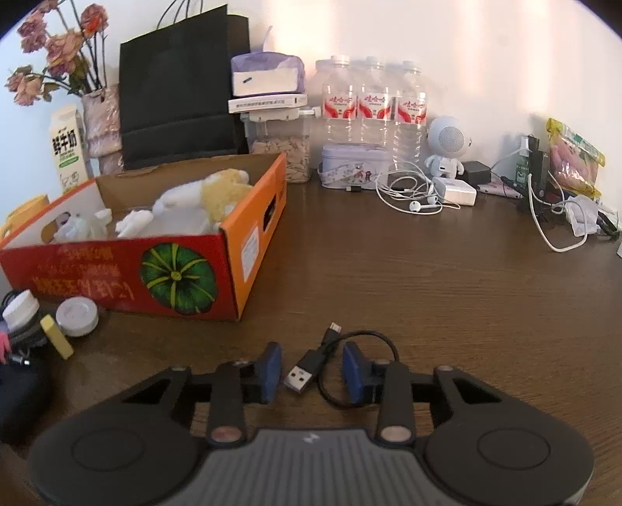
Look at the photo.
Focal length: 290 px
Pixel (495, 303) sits 21.3 cm from the camera.
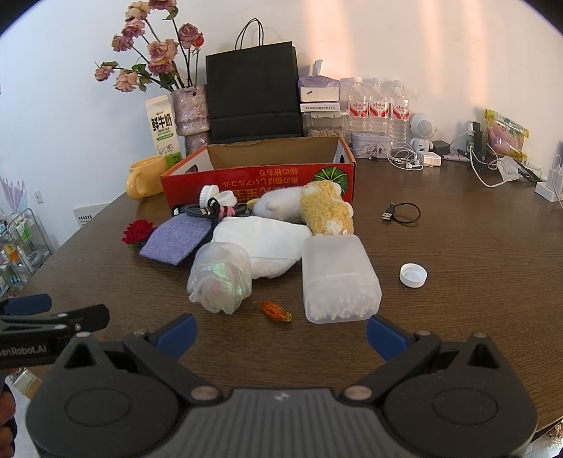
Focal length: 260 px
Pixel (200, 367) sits 19.9 cm from the camera.
